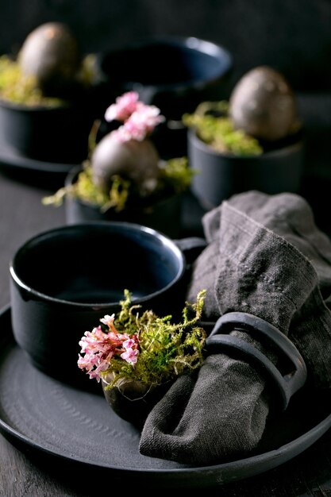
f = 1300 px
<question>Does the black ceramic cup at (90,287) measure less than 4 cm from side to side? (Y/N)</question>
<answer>N</answer>
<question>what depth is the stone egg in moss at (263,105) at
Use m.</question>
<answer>0.878 m</answer>
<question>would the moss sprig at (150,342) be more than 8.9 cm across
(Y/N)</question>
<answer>N</answer>
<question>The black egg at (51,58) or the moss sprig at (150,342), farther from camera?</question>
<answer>the black egg</answer>
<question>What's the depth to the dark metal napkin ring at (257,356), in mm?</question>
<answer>642 mm</answer>
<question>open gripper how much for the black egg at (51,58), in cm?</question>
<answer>4.5 cm</answer>
